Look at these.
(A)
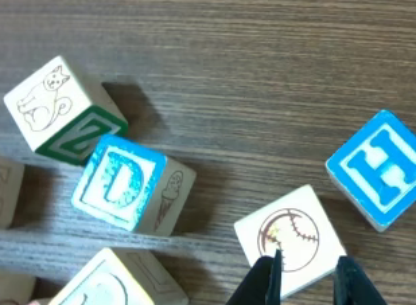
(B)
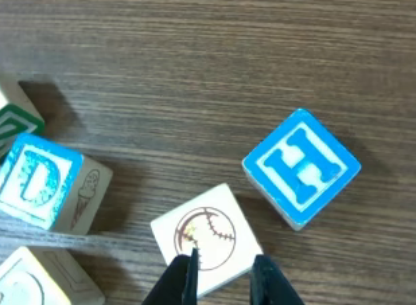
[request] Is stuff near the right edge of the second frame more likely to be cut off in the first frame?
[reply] yes
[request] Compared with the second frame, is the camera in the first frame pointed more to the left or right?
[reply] left
